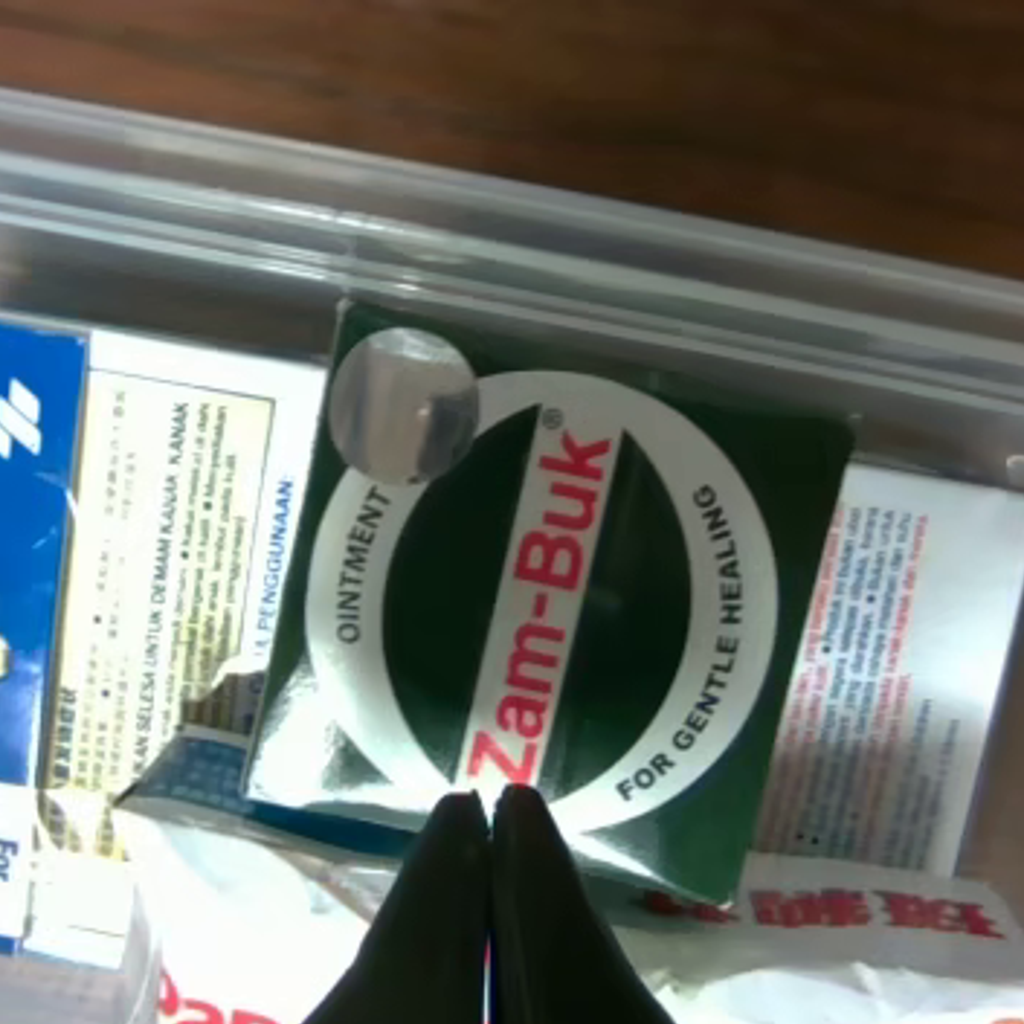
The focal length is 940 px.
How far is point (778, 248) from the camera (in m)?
0.162
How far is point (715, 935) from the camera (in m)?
0.117
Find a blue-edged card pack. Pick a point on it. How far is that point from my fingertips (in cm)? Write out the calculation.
Where the fingertips would meet: pixel (485, 864), depth ≈ 9.5 cm
Blue-edged card pack: pixel (100, 448), depth ≈ 13.6 cm
Forward = object depth − fingertip depth = 13.6 − 9.5 = 4.1 cm
Right of the fingertips ≈ -5.6 cm
Down from the fingertips ≈ -4.5 cm
Distance = √(forward² + right² + down²) = √(4.1² + (-5.6)² + (-4.5)²) = 8.3 cm
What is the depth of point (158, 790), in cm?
12.5
